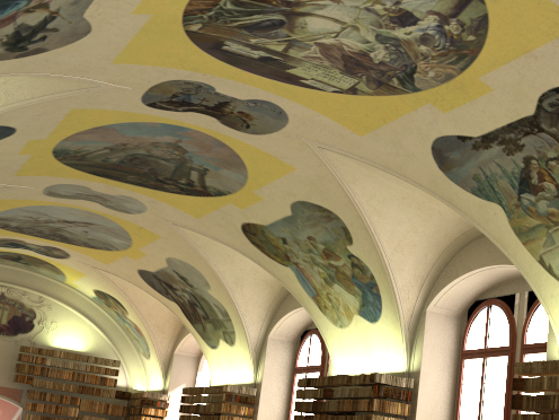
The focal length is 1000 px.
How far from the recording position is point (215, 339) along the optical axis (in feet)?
94.8

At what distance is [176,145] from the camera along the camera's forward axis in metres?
19.1

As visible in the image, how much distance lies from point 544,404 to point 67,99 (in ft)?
29.2

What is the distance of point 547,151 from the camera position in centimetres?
1412

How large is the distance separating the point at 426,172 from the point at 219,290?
11419mm

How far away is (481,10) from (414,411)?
980 cm

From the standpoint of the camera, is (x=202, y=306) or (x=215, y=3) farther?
(x=202, y=306)

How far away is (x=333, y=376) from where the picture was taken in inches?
825

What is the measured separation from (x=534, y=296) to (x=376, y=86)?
19.6ft

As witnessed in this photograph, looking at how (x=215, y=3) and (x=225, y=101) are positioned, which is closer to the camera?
(x=215, y=3)

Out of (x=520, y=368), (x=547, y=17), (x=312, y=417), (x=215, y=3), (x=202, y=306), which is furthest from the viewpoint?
(x=202, y=306)

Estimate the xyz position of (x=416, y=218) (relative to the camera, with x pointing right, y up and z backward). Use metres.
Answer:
(2.59, -0.16, -18.81)

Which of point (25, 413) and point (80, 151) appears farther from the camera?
point (25, 413)

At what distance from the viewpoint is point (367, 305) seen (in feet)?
68.5

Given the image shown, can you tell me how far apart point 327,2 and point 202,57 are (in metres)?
2.72

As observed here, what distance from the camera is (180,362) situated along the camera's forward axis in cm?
3407

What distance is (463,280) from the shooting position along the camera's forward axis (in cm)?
1931

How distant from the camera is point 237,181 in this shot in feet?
66.5

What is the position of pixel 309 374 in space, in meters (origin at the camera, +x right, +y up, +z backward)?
(0.79, -4.33, -26.21)

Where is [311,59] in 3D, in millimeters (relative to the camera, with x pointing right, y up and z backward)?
(465, 2151, -14419)

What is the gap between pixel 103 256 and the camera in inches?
1172

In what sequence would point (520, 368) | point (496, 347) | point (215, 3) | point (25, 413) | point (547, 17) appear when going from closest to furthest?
1. point (547, 17)
2. point (215, 3)
3. point (520, 368)
4. point (496, 347)
5. point (25, 413)

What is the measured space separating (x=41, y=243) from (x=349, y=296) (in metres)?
12.3
